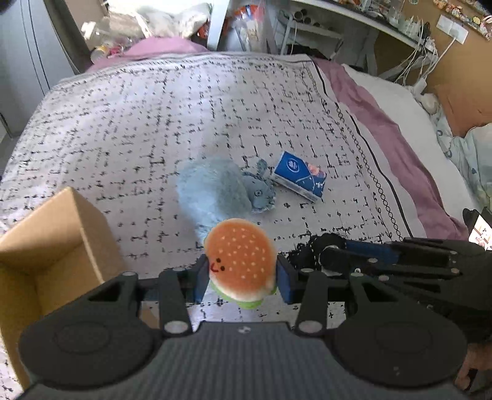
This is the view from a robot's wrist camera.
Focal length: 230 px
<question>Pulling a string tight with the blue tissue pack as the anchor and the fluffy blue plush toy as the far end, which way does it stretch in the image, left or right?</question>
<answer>Left.</answer>
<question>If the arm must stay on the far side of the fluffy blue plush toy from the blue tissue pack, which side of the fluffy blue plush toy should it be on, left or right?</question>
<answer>Left.</answer>
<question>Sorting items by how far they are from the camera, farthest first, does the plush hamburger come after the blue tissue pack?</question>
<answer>Yes.</answer>
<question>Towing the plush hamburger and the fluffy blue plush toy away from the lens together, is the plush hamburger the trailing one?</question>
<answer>Yes.</answer>
